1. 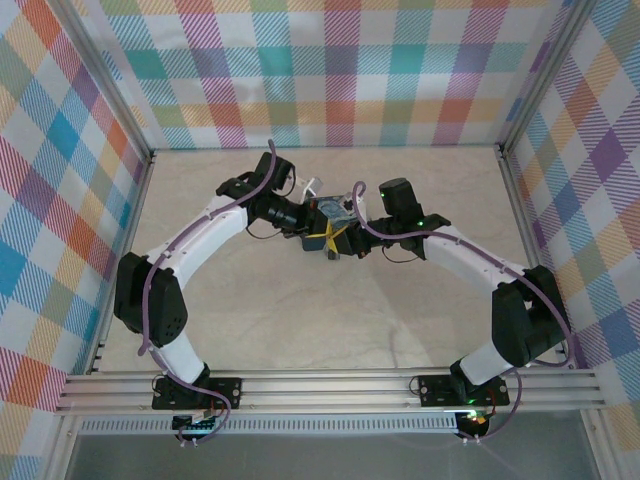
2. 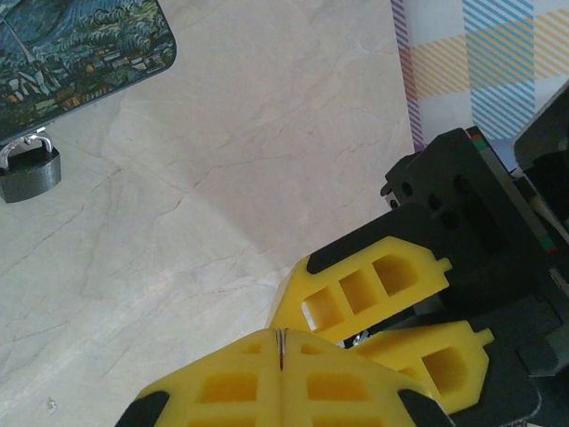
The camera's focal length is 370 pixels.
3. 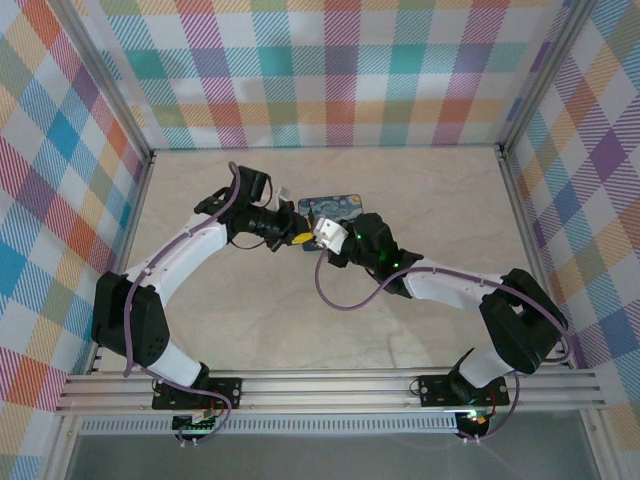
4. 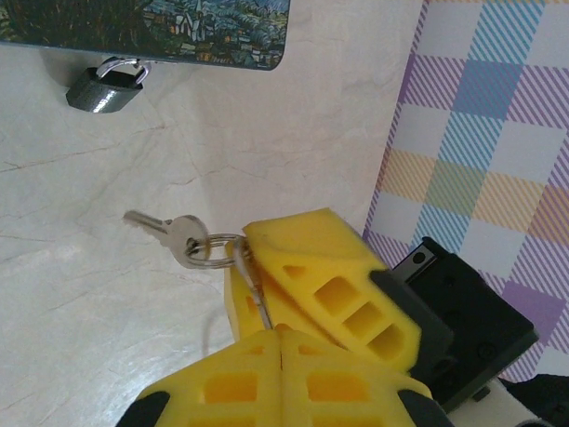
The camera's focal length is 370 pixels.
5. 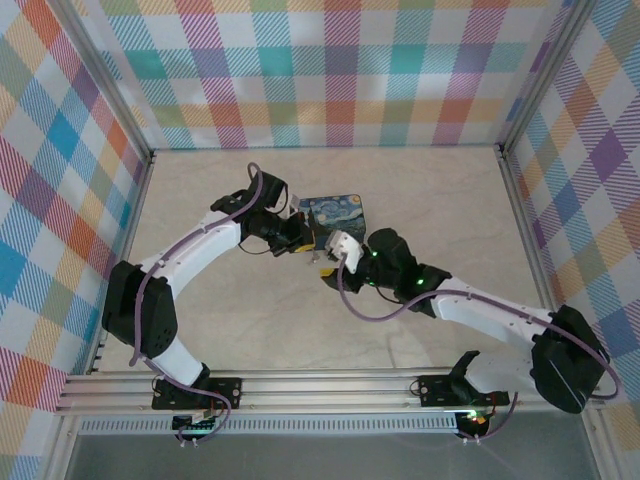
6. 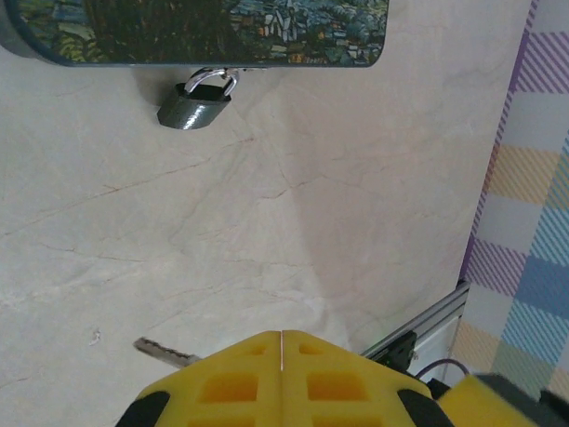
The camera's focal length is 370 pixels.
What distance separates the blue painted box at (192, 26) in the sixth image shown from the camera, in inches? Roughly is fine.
approx. 5 inches
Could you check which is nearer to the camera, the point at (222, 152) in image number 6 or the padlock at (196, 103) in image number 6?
the padlock at (196, 103) in image number 6
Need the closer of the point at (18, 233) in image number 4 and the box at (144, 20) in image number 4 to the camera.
the box at (144, 20) in image number 4
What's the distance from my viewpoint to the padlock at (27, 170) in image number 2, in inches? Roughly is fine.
approx. 7 inches
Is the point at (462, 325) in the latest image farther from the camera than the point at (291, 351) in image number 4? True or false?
true
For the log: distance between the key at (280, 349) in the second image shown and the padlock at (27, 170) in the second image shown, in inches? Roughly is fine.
approx. 7 inches
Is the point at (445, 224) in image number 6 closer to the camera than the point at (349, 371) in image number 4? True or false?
false
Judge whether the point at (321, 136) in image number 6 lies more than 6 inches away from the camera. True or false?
true
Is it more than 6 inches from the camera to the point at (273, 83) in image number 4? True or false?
true
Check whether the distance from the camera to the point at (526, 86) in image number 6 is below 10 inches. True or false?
false
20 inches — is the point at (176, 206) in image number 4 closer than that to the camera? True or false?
true
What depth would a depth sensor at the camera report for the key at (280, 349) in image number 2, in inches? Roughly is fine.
approx. 3 inches
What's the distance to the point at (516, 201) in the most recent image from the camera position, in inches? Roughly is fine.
approx. 25 inches
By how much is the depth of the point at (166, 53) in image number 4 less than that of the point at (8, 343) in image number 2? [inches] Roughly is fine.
2 inches
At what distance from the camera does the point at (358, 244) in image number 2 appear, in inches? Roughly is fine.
approx. 4 inches
